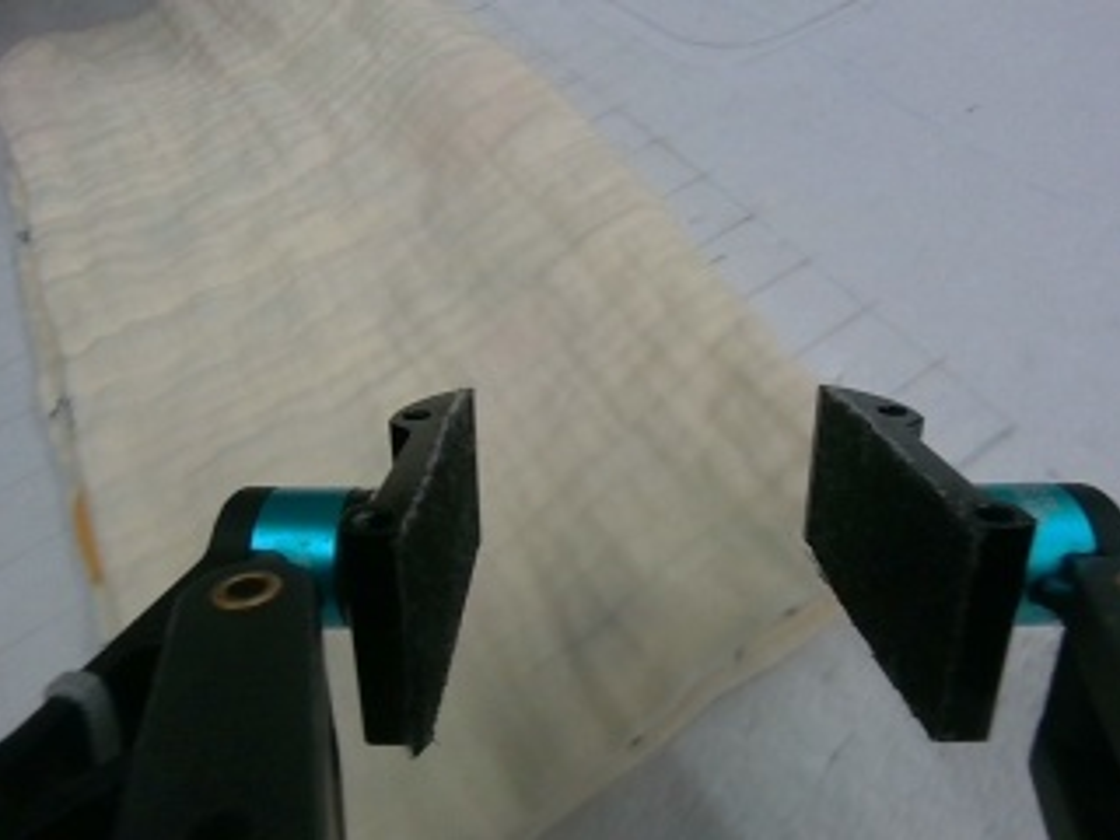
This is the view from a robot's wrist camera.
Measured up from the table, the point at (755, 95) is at 0.0 cm.
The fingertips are 3.8 cm off the table.
